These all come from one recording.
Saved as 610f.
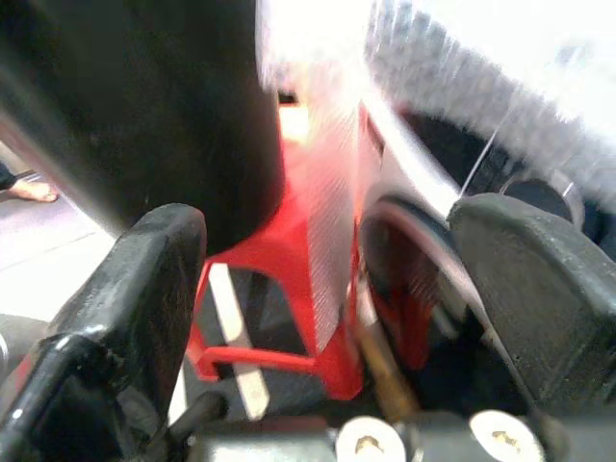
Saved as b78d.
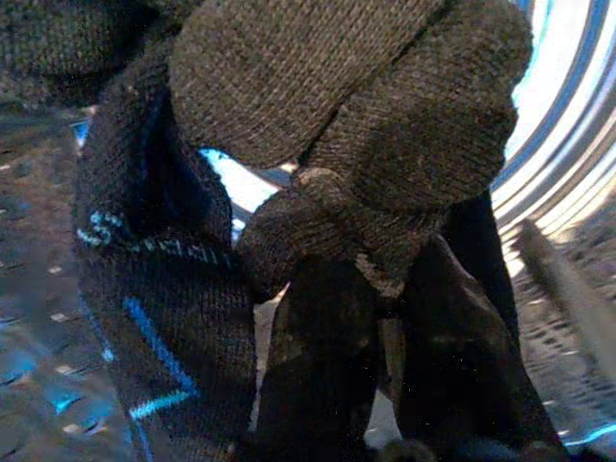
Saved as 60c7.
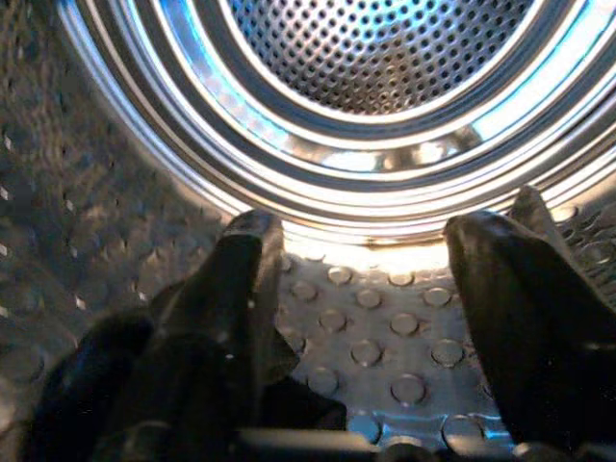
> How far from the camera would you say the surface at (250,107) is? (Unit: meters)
0.458 m
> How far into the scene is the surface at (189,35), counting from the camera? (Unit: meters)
0.421 m
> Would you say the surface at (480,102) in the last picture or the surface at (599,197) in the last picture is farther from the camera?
The surface at (480,102) in the last picture
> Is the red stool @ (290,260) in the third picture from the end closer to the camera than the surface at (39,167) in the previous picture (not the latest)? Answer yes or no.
No
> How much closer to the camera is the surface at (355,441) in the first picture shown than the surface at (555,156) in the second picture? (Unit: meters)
0.361 m
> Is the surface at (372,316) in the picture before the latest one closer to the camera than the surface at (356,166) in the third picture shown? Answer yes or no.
Yes
